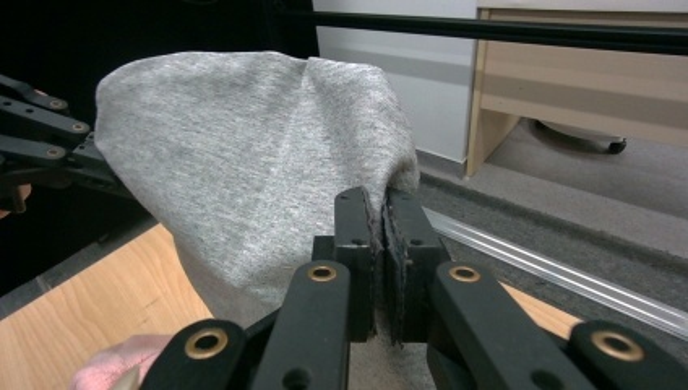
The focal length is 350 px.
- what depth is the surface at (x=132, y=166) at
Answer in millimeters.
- It's 160 millimeters away.
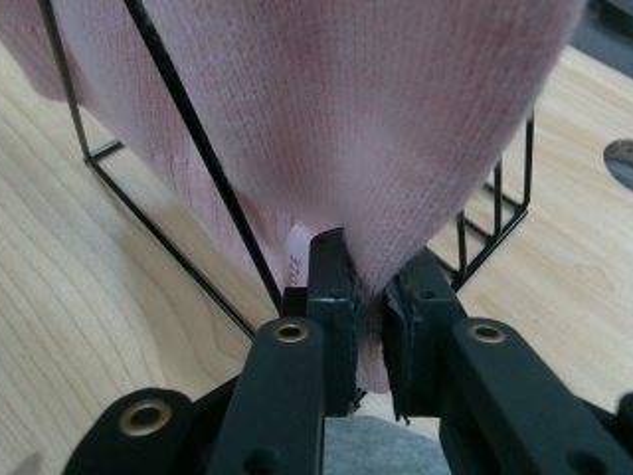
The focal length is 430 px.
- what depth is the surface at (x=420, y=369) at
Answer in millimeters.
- It's 76 millimeters away.
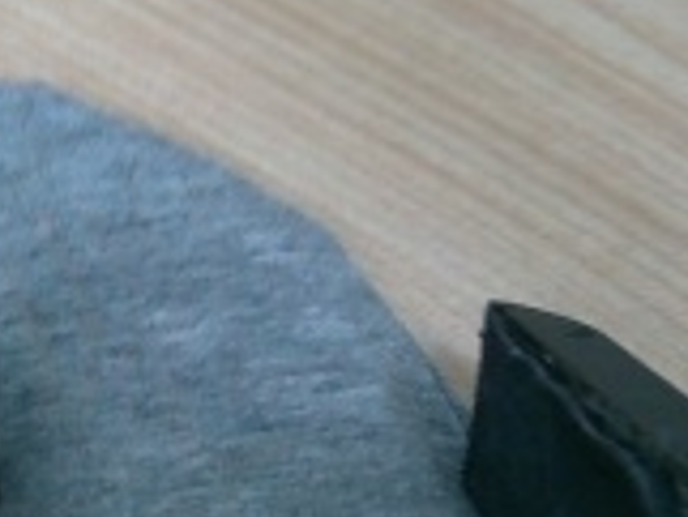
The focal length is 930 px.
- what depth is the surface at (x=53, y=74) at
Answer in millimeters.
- It's 123 millimeters away.
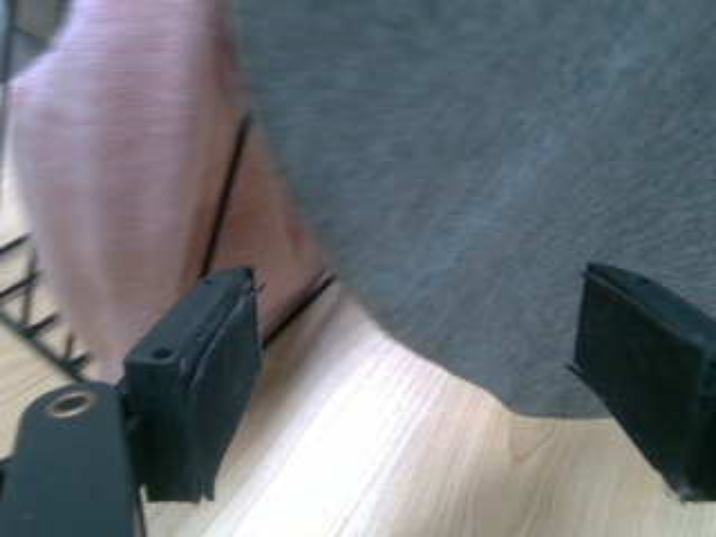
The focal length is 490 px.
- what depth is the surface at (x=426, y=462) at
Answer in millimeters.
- It's 221 millimeters away.
